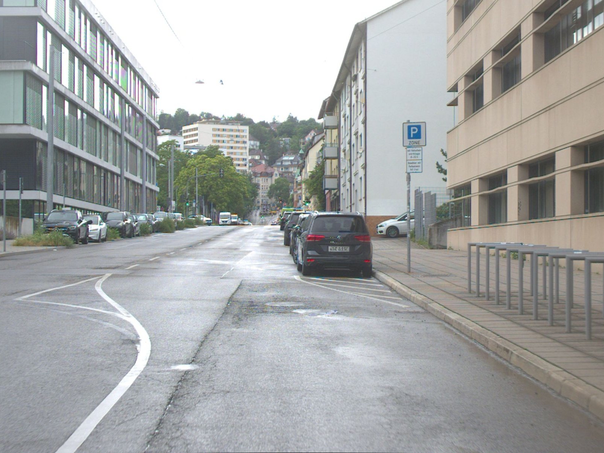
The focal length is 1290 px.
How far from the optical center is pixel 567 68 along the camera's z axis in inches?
1346

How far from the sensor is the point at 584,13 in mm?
34058

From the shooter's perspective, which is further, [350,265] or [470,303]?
[350,265]

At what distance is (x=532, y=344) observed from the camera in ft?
46.8

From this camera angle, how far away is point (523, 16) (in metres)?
40.5

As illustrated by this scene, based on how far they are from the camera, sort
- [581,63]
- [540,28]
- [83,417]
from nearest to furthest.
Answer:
[83,417], [581,63], [540,28]

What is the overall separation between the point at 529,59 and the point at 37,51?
3894 cm

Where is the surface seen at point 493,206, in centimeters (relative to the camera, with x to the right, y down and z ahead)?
(700, -73, 4729)

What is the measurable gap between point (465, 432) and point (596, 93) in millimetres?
22939

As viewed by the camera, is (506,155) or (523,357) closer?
(523,357)

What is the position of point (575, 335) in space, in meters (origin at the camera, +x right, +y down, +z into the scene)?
(3.21, 1.27, 15.25)

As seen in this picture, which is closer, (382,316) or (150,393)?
(150,393)

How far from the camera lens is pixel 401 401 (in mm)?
10715

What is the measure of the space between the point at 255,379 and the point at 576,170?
22.6 metres

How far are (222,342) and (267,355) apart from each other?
1353 millimetres

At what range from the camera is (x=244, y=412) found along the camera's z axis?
10.0 m

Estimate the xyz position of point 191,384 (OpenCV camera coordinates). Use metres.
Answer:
(-0.99, 1.40, 11.56)

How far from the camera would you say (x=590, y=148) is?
32289mm

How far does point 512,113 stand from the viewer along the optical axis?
4242 cm

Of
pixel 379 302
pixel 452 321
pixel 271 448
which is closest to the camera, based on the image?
pixel 271 448

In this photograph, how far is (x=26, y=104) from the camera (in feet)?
243

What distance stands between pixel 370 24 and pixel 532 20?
38.6 m

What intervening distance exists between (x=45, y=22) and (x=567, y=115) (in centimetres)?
4910
